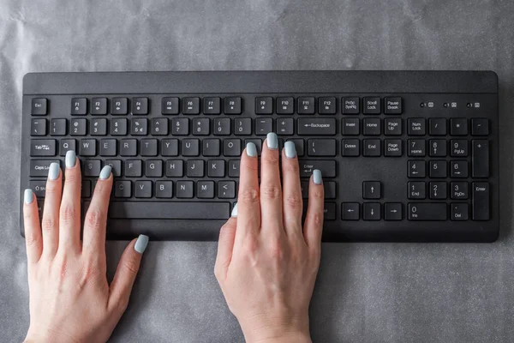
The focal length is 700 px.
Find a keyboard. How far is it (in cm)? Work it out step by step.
Location: (329, 123)
Edges: (24, 136), (497, 157)
Apparent size = √((497 - 24)² + (157 - 136)²) = 473 px
True size ≈ 44.4 cm
Depth = focal length × true size / apparent size = 700 × 44.4 / 473 = 65.7 cm
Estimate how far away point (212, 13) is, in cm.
69.8
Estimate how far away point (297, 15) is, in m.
0.696
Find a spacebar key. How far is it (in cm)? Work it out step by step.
Location: (169, 210)
Edges: (109, 210), (229, 211)
Apparent size = √((229 - 109)² + (211 - 210)²) = 120 px
True size ≈ 11.3 cm
Depth = focal length × true size / apparent size = 700 × 11.3 / 120 = 65.9 cm
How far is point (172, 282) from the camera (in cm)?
68.0
